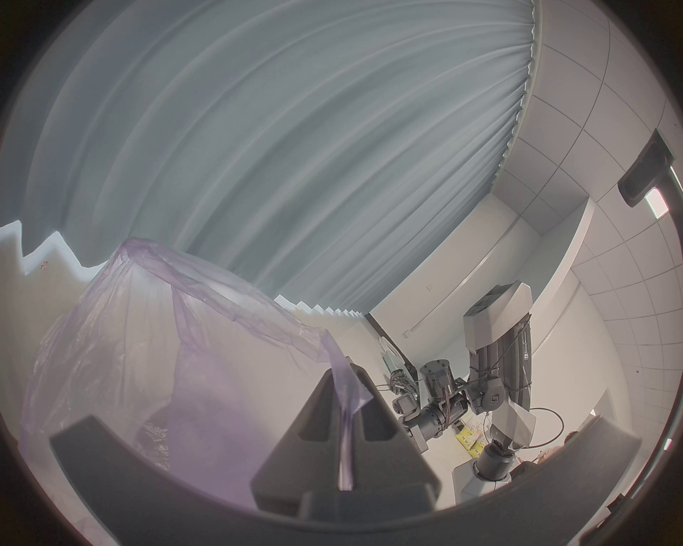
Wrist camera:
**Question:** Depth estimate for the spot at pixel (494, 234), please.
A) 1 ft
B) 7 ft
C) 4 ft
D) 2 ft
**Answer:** B

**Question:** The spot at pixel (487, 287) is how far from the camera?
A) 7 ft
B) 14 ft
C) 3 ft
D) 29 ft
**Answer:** A

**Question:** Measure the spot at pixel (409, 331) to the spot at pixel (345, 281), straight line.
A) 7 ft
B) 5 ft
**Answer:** B

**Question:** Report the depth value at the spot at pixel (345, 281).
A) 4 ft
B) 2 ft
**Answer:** A

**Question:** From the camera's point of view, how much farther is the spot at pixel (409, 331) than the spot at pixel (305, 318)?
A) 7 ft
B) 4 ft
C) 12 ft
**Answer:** B

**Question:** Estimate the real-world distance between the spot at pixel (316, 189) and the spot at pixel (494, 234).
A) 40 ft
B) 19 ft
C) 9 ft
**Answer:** C

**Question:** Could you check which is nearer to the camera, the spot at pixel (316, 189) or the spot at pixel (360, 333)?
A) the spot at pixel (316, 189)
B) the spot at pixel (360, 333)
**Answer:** A

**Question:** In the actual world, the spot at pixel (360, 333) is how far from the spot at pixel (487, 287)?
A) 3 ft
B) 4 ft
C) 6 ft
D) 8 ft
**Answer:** C

